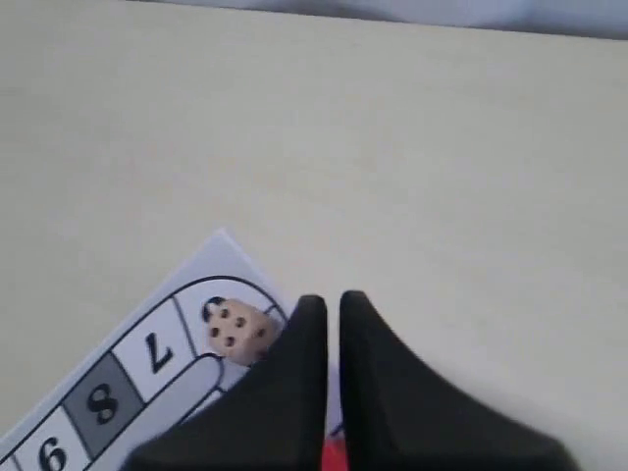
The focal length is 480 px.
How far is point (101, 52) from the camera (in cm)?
44.0
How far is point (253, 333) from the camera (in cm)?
26.5
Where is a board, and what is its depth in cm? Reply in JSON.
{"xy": [155, 373], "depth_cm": 30.5}
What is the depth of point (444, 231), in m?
0.279
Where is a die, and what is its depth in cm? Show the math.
Pixel: (242, 333)
Endpoints: (223, 354), (250, 306)
Size in the image = sqrt((250 - 223)**2 + (354 - 306)**2) = 55 px
Physical size ~ 2.9 cm
Distance from the camera = focal length * physical size / size in the image = 480 * 2.9 / 55 = 25.3 cm
